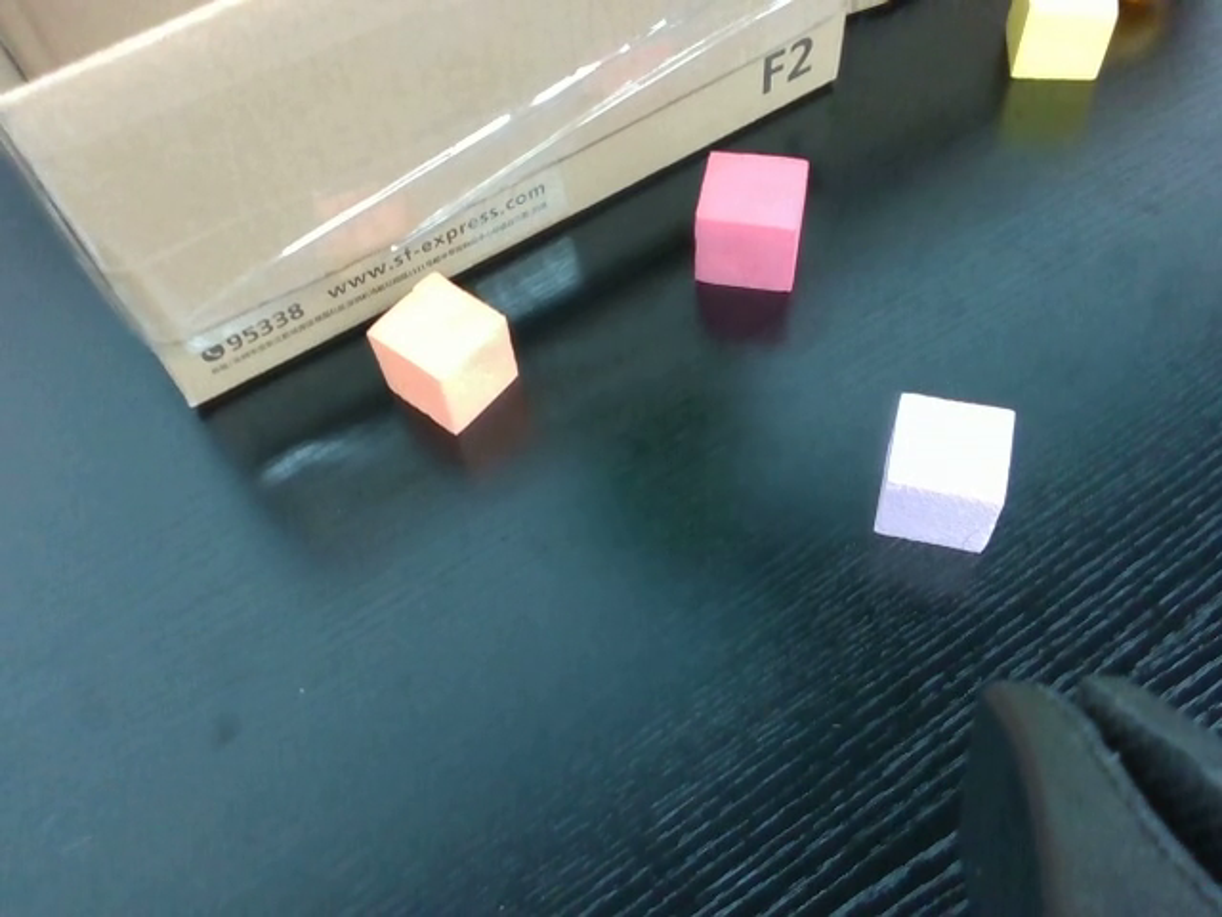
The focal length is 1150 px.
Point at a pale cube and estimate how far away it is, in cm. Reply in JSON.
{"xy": [944, 470], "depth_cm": 36.9}
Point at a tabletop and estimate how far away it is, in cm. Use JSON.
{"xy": [573, 725], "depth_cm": 37.1}
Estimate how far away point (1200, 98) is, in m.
0.494
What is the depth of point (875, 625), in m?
0.381
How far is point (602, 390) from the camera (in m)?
0.441
